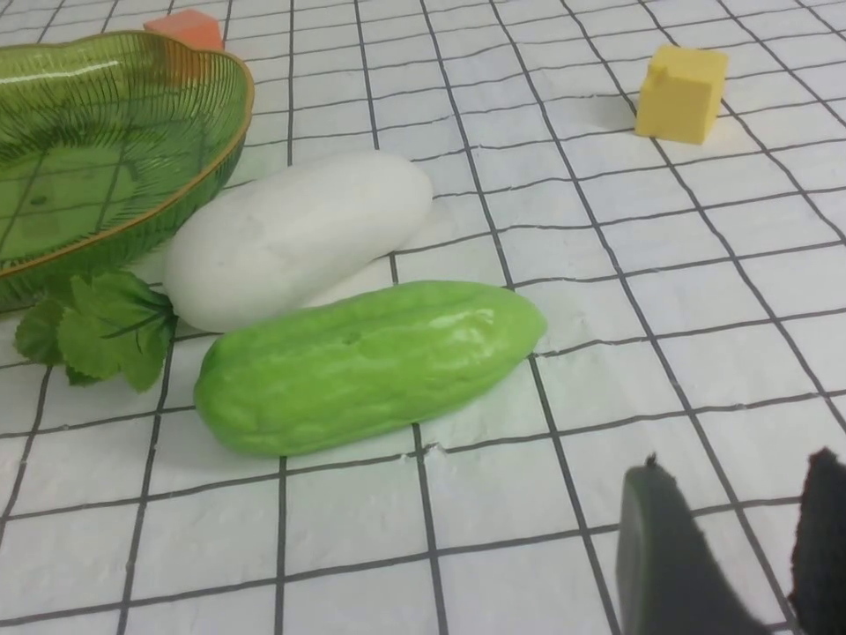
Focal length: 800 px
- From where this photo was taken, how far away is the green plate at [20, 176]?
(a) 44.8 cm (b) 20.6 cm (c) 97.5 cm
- a
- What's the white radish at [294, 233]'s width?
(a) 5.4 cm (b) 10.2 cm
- a
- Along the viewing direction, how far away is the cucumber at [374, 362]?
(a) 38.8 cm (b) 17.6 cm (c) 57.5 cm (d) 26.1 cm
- d
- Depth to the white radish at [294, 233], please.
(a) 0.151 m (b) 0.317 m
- b
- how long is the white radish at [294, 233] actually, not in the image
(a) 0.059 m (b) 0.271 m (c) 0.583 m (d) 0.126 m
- d
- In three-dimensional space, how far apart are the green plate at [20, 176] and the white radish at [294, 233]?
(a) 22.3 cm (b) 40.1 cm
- a
